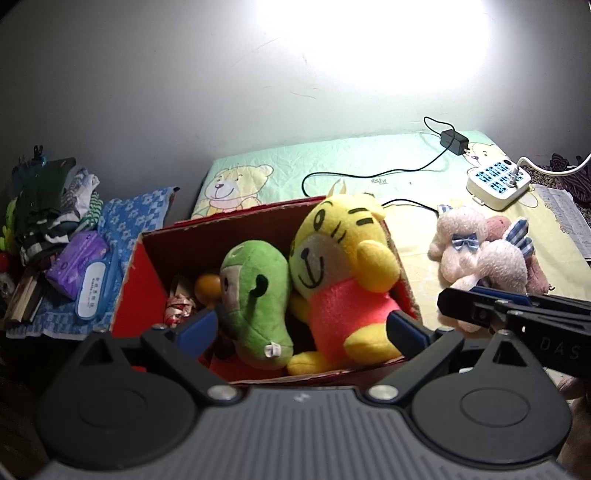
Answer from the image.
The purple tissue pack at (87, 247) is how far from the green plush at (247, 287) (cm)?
47.3cm.
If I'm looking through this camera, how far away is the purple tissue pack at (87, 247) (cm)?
46.1cm.
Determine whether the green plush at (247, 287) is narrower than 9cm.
Yes.
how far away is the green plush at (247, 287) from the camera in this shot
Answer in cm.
24.9cm.
